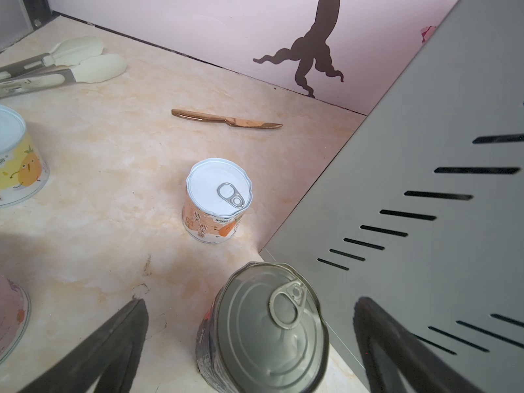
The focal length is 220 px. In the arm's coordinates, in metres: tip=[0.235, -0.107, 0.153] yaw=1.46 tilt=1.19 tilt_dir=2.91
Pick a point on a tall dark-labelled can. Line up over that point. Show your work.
Tall dark-labelled can: pixel (271, 333)
Going straight down, the gripper lands at: (225, 333)
Gap right in the picture ≈ 0.028 m
Gap up in the picture ≈ 0.000 m
Picture right, in the arm's axes = (cos(yaw), sin(yaw)) = (cos(1.46), sin(1.46)) = (0.111, 0.994)
Picture up, in the arm's axes = (-sin(yaw), cos(yaw)) = (-0.994, 0.111)
Move = gap right × picture right + gap up × picture up = 0.028 × (0.111, 0.994) + 0.000 × (-0.994, 0.111) = (0.003, 0.028) m
Goal = tip + move = (0.235, -0.107) + (0.003, 0.028) = (0.238, -0.079) m
Length of the move = √(0.003² + 0.028²) = 0.028 m
Lined up before the move (within 0.02 m)? 0.028 ≥ 0.02, so no
